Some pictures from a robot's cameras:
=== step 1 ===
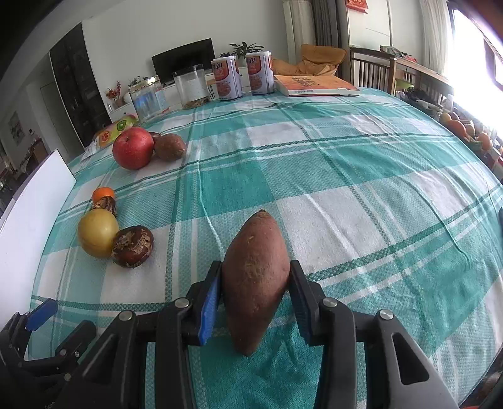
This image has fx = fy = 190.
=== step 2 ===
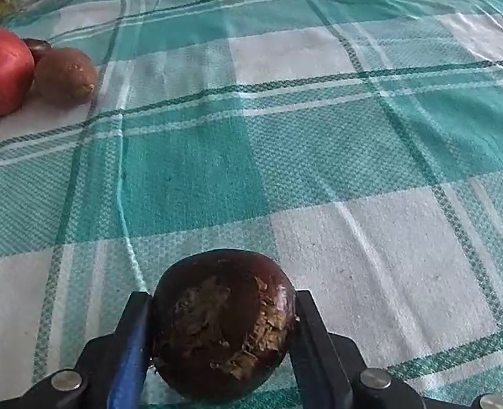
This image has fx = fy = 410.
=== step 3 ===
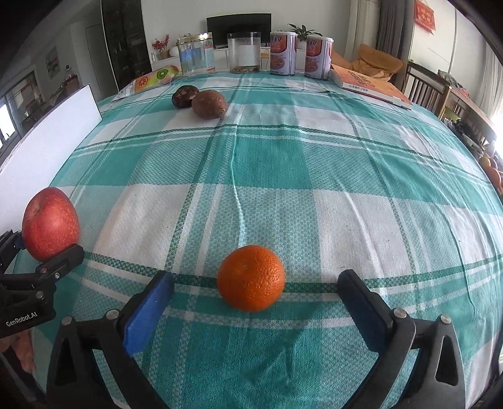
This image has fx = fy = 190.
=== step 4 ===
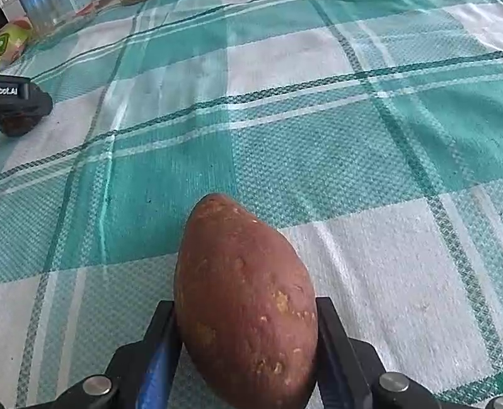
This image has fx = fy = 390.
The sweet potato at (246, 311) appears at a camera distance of 9 centimeters.
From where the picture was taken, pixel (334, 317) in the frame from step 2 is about 14 centimeters away.
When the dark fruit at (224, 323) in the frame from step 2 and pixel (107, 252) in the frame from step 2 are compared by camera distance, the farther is pixel (107, 252) in the frame from step 2.
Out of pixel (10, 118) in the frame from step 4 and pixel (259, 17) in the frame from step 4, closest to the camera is pixel (10, 118) in the frame from step 4.
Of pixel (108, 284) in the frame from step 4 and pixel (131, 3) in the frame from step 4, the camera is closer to pixel (108, 284) in the frame from step 4.
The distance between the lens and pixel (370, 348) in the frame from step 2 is 13 centimeters.
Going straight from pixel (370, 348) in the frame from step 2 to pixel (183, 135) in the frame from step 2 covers 14 centimeters.
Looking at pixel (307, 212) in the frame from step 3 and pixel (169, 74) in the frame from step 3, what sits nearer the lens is pixel (307, 212) in the frame from step 3.
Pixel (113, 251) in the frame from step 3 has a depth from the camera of 12 centimeters.
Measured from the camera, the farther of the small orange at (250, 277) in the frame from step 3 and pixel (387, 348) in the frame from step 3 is the small orange at (250, 277) in the frame from step 3.
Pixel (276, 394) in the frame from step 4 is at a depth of 9 centimeters.
